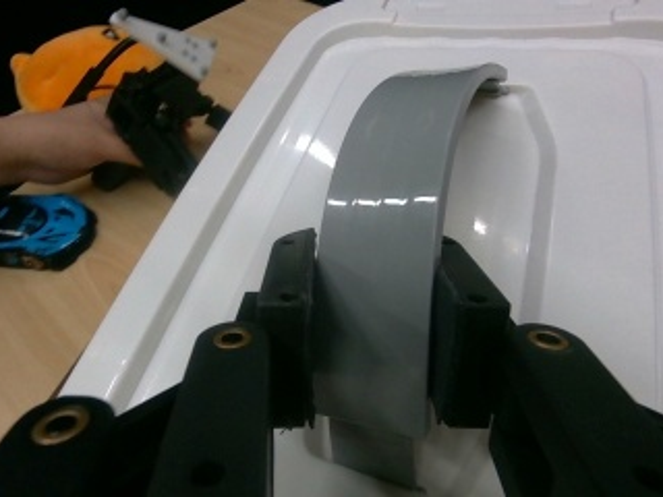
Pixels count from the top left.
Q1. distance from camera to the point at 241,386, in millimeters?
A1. ~60 millimeters.

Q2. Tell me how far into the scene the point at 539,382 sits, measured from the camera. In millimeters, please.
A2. ~62 millimeters.

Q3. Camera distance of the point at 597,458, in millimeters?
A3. ~49 millimeters.

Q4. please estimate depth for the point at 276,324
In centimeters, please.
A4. ~7.4 centimeters.

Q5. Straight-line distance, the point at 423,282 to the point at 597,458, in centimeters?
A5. ~4.1 centimeters.

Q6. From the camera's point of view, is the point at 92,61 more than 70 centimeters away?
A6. No.

